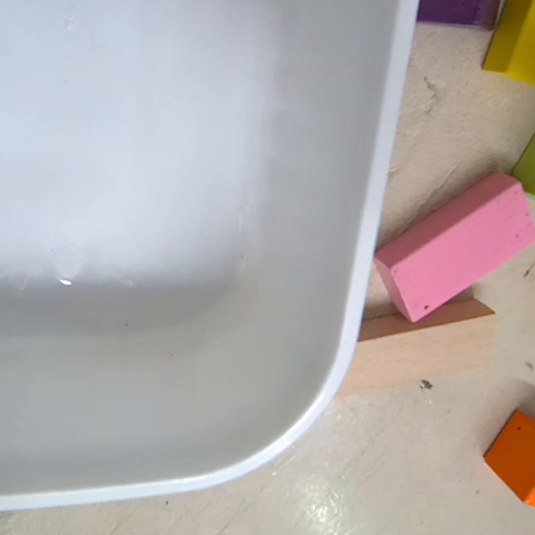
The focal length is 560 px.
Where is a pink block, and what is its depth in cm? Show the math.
Position in the image: (477, 233)
Opposite edges: (389, 291), (526, 199)
Size in pixels = √((526 - 389)² + (291 - 199)²) = 165 px
Actual size ≈ 6.2 cm
Depth = focal length × actual size / size in pixels = 560 × 6.2 / 165 = 21.0 cm
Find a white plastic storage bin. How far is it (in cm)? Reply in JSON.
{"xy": [20, 7], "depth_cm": 17.2}
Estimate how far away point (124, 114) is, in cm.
18.9
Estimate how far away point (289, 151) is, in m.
0.192
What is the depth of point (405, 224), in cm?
22.8
